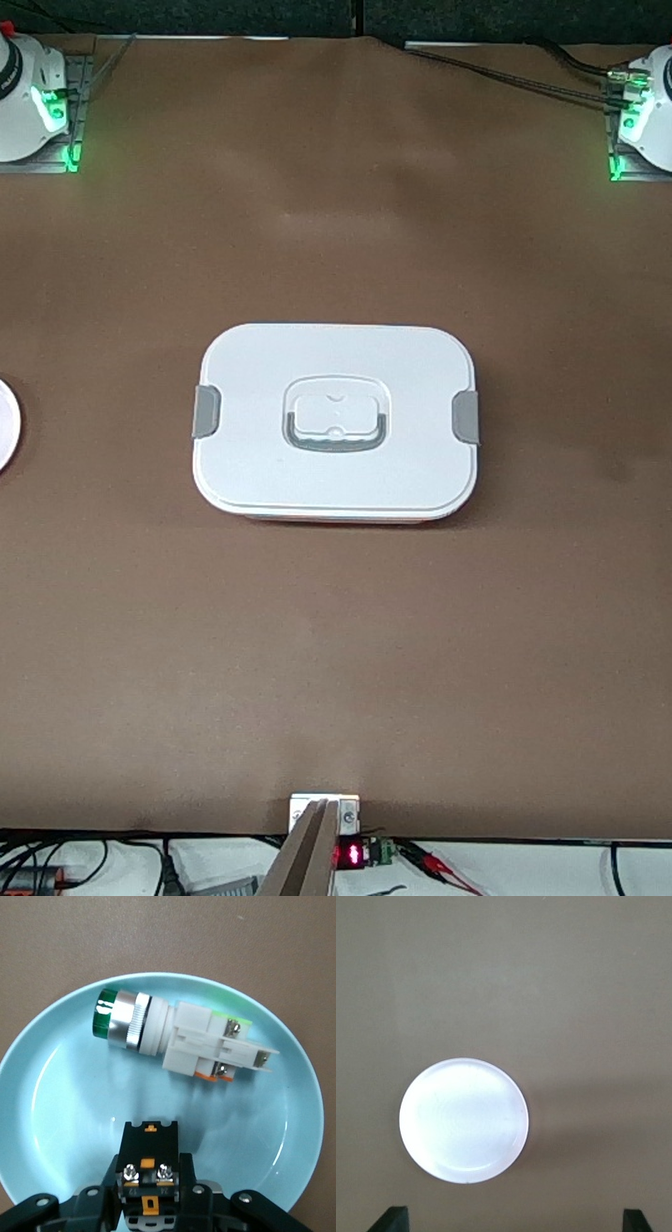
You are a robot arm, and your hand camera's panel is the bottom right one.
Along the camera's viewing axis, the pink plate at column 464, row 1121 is 541 millimeters out.
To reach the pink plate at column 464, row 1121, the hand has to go left.
